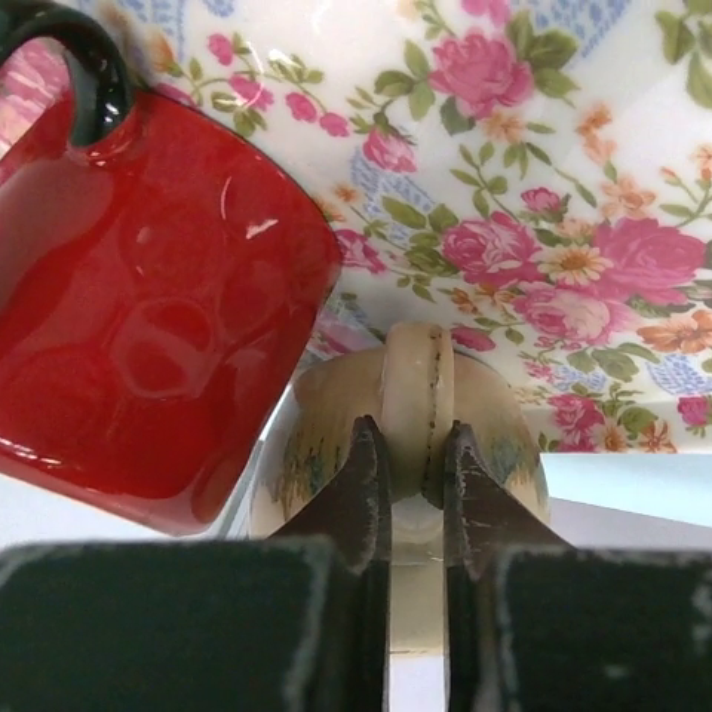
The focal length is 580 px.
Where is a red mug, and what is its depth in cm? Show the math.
Position in the image: (149, 270)
Edges: (146, 92), (146, 522)
Apparent size = 522 - 92 = 430 px
True size ≈ 9.4 cm
Distance = focal length * true size / apparent size = 580 * 9.4 / 430 = 12.7 cm
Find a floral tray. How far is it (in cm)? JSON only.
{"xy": [640, 200], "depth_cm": 11.9}
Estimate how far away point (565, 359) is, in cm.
18.7
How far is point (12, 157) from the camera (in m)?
0.129
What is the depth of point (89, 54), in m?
0.109
